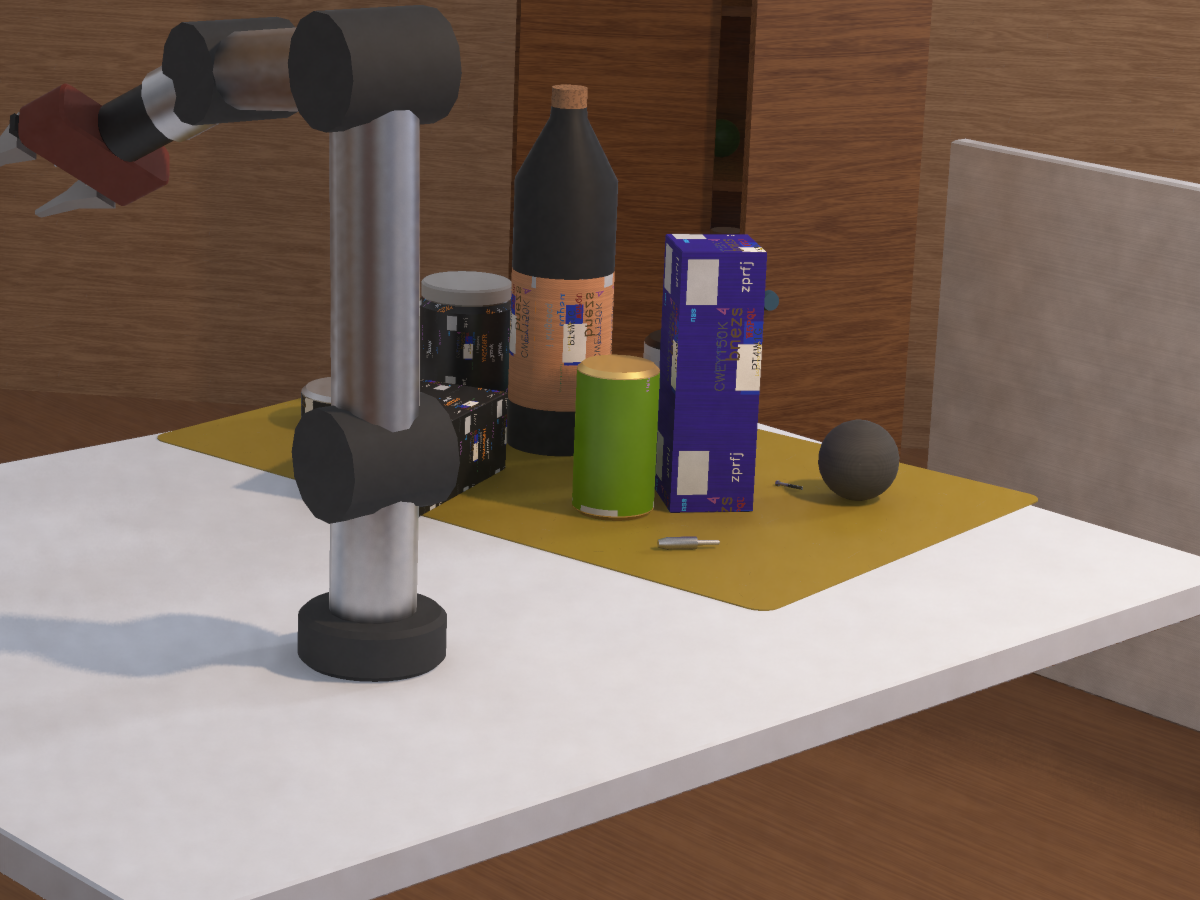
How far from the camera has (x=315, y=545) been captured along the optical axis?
2.19m

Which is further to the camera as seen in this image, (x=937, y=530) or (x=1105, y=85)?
(x=1105, y=85)

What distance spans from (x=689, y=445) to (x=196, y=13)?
3167 millimetres

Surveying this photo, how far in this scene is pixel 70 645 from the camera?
6.429ft

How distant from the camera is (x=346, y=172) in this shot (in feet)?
6.06

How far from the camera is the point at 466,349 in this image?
248.3 centimetres

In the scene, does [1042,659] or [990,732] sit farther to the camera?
[990,732]

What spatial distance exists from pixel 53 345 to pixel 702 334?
11.076 ft

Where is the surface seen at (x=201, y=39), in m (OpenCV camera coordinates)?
(-0.297, -0.306, 2.133)

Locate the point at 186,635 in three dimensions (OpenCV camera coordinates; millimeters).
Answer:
(-288, 129, 1988)

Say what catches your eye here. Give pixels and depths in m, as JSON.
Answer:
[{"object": "ball", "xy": [858, 460], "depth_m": 2.320}, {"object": "box", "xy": [710, 372], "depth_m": 2.277}]

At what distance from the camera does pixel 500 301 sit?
2.49 metres

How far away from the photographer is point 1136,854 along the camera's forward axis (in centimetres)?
356.6

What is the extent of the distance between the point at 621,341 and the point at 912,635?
1.94 meters

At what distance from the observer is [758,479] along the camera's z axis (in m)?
2.41

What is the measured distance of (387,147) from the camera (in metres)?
1.84

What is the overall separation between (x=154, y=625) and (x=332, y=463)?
21.4 cm

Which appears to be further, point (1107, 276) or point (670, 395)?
point (1107, 276)
